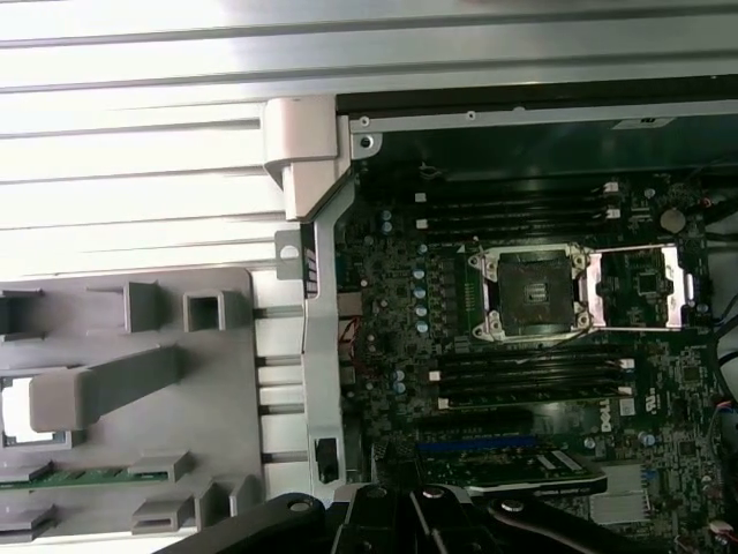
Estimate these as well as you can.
Question: Estimate the camera's range to point (413, 391).
a. 14.1 inches
b. 63.7 inches
c. 29.9 inches
Answer: a. 14.1 inches

Question: How far back from the lens is the motherboard socket at (533, 294)?
a. 7.5 inches
b. 2.2 inches
c. 4.0 inches
d. 14.1 inches
Answer: d. 14.1 inches

Question: Compute the depth of point (43, 519) in camera coordinates.
a. 2.9 inches
b. 6.5 inches
c. 14.1 inches
Answer: c. 14.1 inches

Question: Seen from the camera, which is farther off, point (364, 113) or point (660, 421)?
a. point (660, 421)
b. point (364, 113)
Answer: a. point (660, 421)

Question: Depth reading at point (522, 31)?
a. 40.1 inches
b. 15.3 inches
c. 9.5 inches
d. 24.8 inches
Answer: b. 15.3 inches

